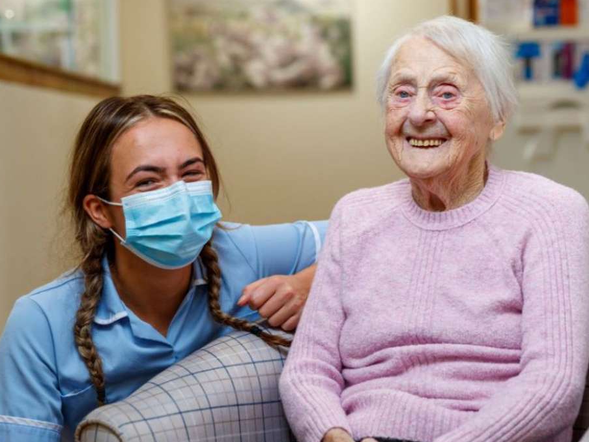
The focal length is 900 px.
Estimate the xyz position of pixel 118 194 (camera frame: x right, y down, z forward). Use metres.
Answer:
(-0.39, -0.06, 2.03)

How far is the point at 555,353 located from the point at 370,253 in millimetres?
465

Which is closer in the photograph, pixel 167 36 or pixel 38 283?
pixel 38 283

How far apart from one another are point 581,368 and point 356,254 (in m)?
0.54

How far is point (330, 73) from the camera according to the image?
18.7 feet

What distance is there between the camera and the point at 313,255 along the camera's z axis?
2.36 m

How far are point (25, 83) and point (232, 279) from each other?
1963mm

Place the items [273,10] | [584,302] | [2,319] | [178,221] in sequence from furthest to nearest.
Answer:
[273,10]
[2,319]
[178,221]
[584,302]

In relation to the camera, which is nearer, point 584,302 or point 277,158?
point 584,302

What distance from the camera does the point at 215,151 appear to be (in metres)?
5.67

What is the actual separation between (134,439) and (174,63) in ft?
14.0

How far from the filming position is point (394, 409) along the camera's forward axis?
5.85 ft

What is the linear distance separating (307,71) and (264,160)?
623mm

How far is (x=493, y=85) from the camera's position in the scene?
1.85 meters

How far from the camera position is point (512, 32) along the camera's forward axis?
475cm

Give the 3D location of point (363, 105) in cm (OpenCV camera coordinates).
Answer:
(44, -74, 574)

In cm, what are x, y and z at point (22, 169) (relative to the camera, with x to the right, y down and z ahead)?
(-107, -20, 355)

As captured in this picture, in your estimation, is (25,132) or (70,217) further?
(25,132)

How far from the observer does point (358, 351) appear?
6.25 ft

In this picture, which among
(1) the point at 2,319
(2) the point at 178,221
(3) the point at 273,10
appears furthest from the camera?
(3) the point at 273,10

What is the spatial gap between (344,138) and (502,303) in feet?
13.4

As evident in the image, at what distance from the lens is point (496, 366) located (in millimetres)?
1738

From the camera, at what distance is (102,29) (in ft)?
17.7
